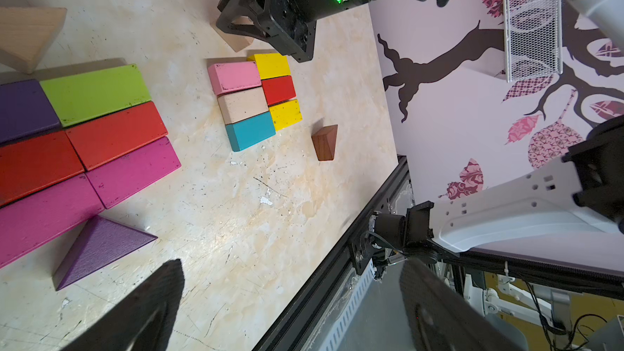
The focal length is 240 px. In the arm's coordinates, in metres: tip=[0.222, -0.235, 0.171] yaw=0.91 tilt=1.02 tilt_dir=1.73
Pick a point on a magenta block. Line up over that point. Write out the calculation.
Magenta block: at (126, 175)
Spot straight below the gripper: (150, 232)
Error right in the picture ≈ -0.027 m
Error up in the picture ≈ 0.044 m
Picture right, in the arm's axes = (cos(yaw), sin(yaw)) = (cos(0.91), sin(0.91)) = (0.614, 0.790)
Picture up, in the arm's axes = (-sin(yaw), cos(yaw)) = (-0.790, 0.614)
Move = error right × picture right + error up × picture up = -0.027 × (0.614, 0.790) + 0.044 × (-0.790, 0.614) = (-0.051, 0.006) m
Target = tip + move = (0.222, -0.235) + (-0.051, 0.006) = (0.171, -0.229) m
Distance to move = √((-0.051)² + 0.006²) = 0.051 m
Lined up already (within 0.02 m)? 0.051 ≥ 0.02, so no
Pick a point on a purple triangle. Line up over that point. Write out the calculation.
Purple triangle: at (107, 239)
Spot straight below the gripper: (150, 232)
Error right in the picture ≈ -0.035 m
Error up in the picture ≈ 0.003 m
Picture right, in the arm's axes = (cos(yaw), sin(yaw)) = (cos(0.91), sin(0.91)) = (0.614, 0.790)
Picture up, in the arm's axes = (-sin(yaw), cos(yaw)) = (-0.790, 0.614)
Move = error right × picture right + error up × picture up = -0.035 × (0.614, 0.790) + 0.003 × (-0.790, 0.614) = (-0.024, -0.026) m
Target = tip + move = (0.222, -0.235) + (-0.024, -0.026) = (0.198, -0.261) m
Distance to move = √((-0.024)² + (-0.026)²) = 0.035 m
Lined up already (within 0.02 m)? 0.035 ≥ 0.02, so no
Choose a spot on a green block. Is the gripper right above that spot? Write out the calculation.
Green block: at (84, 96)
Spot straight below the gripper: (150, 232)
Error right in the picture ≈ -0.059 m
Error up in the picture ≈ 0.094 m
Picture right, in the arm's axes = (cos(yaw), sin(yaw)) = (cos(0.91), sin(0.91)) = (0.614, 0.790)
Picture up, in the arm's axes = (-sin(yaw), cos(yaw)) = (-0.790, 0.614)
Move = error right × picture right + error up × picture up = -0.059 × (0.614, 0.790) + 0.094 × (-0.790, 0.614) = (-0.110, 0.011) m
Target = tip + move = (0.222, -0.235) + (-0.110, 0.011) = (0.112, -0.224) m
Distance to move = √((-0.110)² + 0.011²) = 0.111 m
Lined up (within 0.02 m)? 0.111 ≥ 0.02, so no
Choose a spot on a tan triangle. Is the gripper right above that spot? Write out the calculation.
Tan triangle: at (11, 34)
Spot straight below the gripper: (150, 232)
Error right in the picture ≈ -0.095 m
Error up in the picture ≈ 0.112 m
Picture right, in the arm's axes = (cos(yaw), sin(yaw)) = (cos(0.91), sin(0.91)) = (0.614, 0.790)
Picture up, in the arm's axes = (-sin(yaw), cos(yaw)) = (-0.790, 0.614)
Move = error right × picture right + error up × picture up = -0.095 × (0.614, 0.790) + 0.112 × (-0.790, 0.614) = (-0.147, -0.006) m
Target = tip + move = (0.222, -0.235) + (-0.147, -0.006) = (0.075, -0.241) m
Distance to move = √((-0.147)² + (-0.006)²) = 0.147 m
Lined up (within 0.02 m)? 0.147 ≥ 0.02, so no
